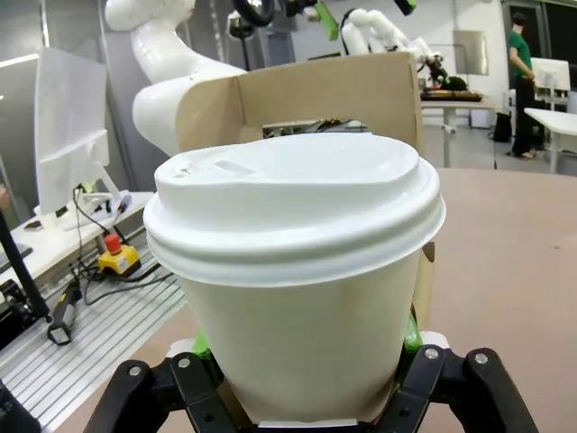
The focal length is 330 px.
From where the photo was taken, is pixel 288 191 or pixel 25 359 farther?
pixel 25 359

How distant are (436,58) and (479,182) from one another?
159.5 cm

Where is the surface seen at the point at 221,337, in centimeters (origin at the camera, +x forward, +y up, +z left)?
(8.6, -3.1, 1.9)

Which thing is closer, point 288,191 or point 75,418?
point 288,191

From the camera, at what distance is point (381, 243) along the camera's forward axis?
0.069 m

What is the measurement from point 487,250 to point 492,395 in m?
0.340

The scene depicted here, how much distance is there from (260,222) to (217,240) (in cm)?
1.0

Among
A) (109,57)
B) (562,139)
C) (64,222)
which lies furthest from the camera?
(109,57)

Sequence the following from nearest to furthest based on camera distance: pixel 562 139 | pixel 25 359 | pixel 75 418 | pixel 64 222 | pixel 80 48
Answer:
pixel 75 418 < pixel 25 359 < pixel 64 222 < pixel 562 139 < pixel 80 48

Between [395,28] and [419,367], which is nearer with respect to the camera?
[419,367]

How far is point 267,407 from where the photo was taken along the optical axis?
0.100 m

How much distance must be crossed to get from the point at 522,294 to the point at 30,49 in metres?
3.308

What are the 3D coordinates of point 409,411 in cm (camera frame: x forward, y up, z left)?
(7.7, -5.2, -3.4)

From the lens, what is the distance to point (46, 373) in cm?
43.7

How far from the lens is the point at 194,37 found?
346.6 centimetres

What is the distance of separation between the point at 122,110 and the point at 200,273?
350.4cm

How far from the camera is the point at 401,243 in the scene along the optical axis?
70 millimetres

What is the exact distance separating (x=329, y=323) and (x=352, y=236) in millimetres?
23

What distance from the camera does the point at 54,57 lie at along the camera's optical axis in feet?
1.696

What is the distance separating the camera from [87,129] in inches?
33.25

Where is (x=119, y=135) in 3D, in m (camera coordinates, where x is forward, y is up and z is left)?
(2.959, 0.894, 1.722)

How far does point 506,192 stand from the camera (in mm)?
494

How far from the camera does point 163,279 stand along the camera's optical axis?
2.204 feet
